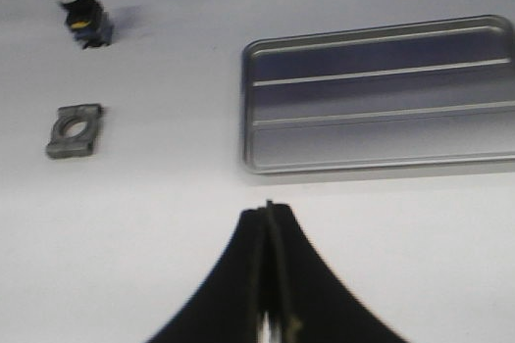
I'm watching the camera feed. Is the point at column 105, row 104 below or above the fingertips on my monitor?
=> above
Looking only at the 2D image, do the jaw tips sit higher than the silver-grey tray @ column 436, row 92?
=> no
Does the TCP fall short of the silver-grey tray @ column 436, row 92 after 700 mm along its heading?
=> no
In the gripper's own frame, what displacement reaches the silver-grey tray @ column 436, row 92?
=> 140 mm to the right / 53 mm down / 278 mm forward
